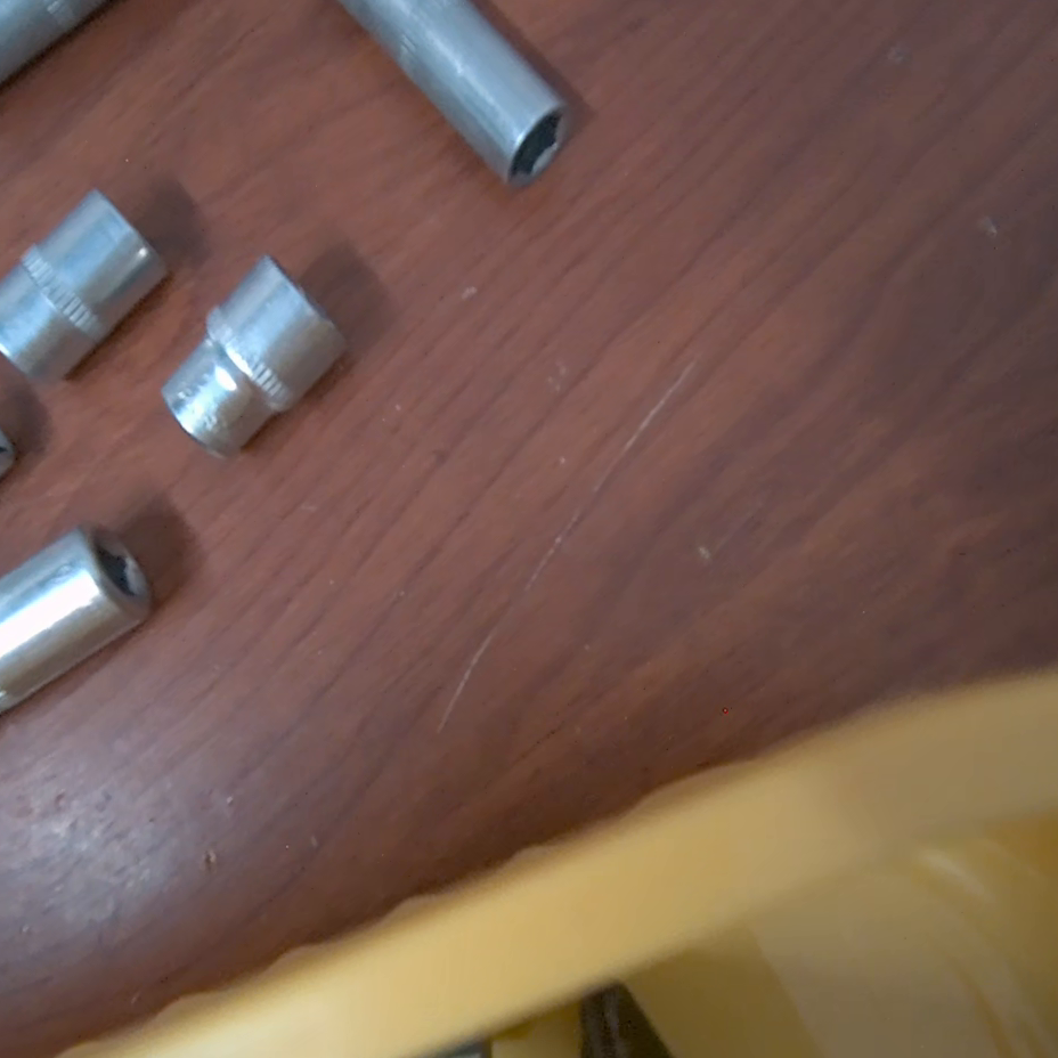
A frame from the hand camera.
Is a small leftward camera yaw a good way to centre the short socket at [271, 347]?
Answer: yes
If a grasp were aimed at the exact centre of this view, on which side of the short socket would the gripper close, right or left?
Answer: right
